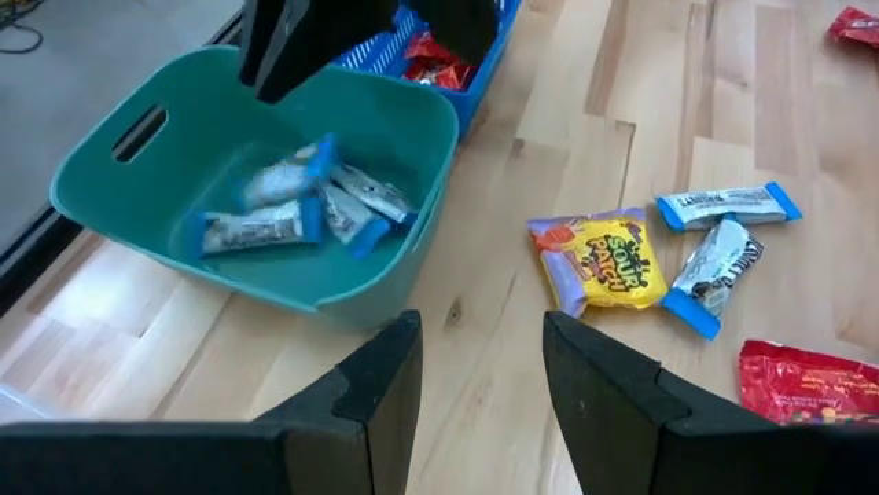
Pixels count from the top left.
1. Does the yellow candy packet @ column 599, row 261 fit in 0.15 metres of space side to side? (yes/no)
Yes.
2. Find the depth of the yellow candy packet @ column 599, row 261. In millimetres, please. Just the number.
273
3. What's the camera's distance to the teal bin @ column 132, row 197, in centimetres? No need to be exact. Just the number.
28
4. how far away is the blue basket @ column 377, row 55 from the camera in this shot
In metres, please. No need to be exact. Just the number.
0.37
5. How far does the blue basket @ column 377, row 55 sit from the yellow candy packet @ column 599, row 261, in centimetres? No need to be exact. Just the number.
25
